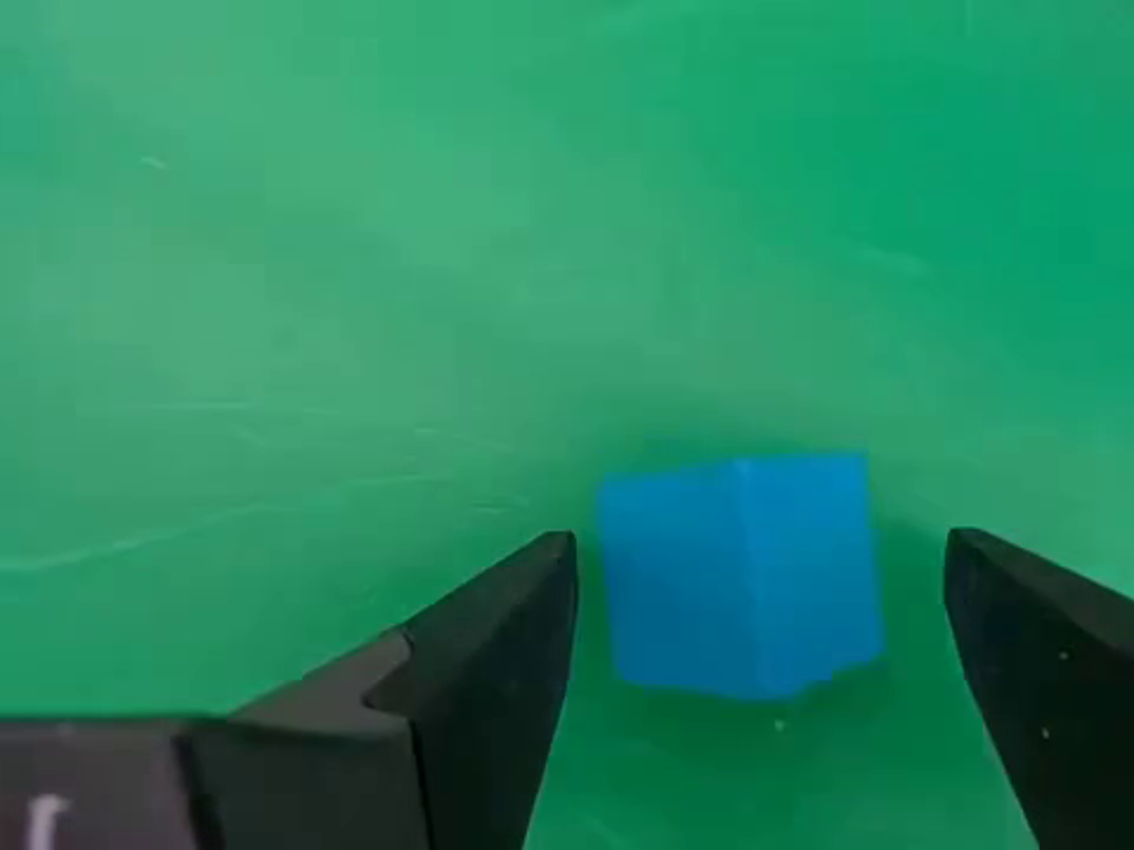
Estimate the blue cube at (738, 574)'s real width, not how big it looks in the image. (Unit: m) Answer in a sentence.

The width across the blue cube at (738, 574) works out to 0.039 metres.

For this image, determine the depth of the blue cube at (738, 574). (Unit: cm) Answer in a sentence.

The blue cube at (738, 574) lies at roughly 9.5 centimetres from the camera.

